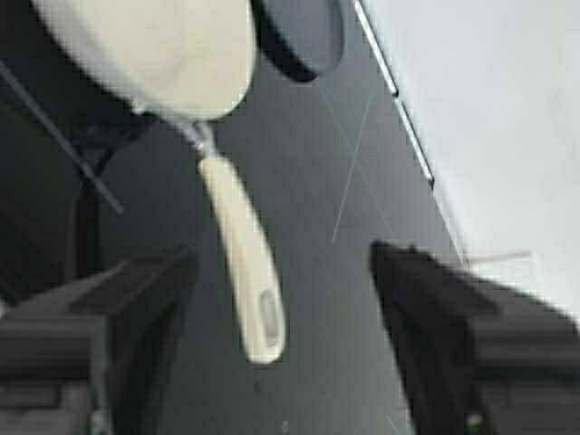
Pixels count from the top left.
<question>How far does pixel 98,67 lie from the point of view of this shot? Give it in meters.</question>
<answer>Looks like 0.288 m.</answer>
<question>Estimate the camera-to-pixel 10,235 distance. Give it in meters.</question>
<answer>About 0.245 m from the camera.</answer>
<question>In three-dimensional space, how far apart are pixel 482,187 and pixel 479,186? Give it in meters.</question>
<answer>Close to 0.004 m.</answer>
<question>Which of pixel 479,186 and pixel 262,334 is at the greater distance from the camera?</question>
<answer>Pixel 479,186 is the farther one.</answer>
